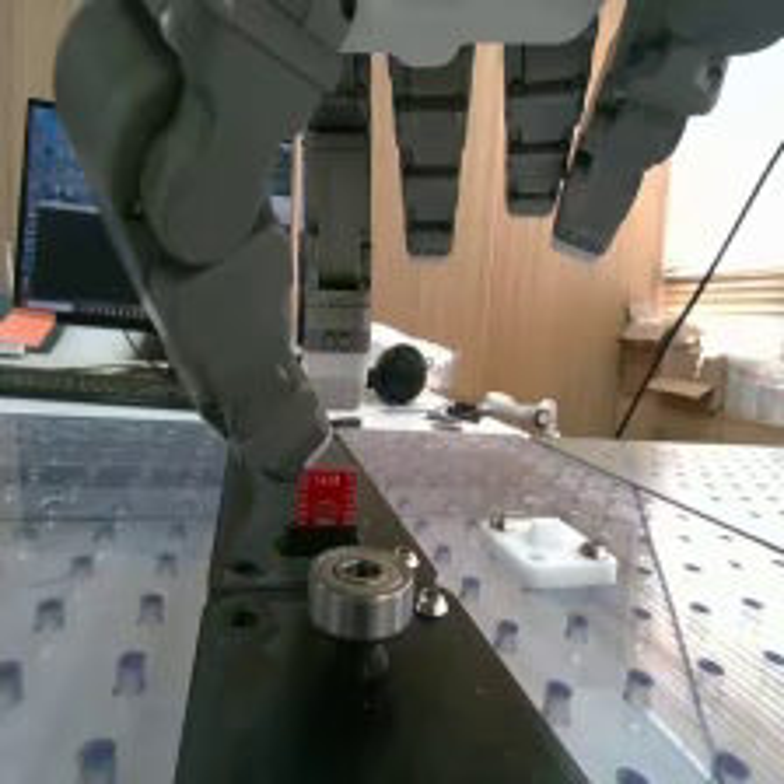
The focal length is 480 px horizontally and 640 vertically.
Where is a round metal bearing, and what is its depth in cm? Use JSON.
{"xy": [362, 596], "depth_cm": 9.8}
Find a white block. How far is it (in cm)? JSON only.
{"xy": [551, 551], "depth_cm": 17.7}
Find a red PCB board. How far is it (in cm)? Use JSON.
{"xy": [327, 498], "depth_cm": 15.6}
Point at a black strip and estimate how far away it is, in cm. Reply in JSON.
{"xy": [264, 684], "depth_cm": 9.7}
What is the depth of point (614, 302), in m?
3.22
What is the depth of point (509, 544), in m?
0.18
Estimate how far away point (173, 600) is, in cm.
13.8
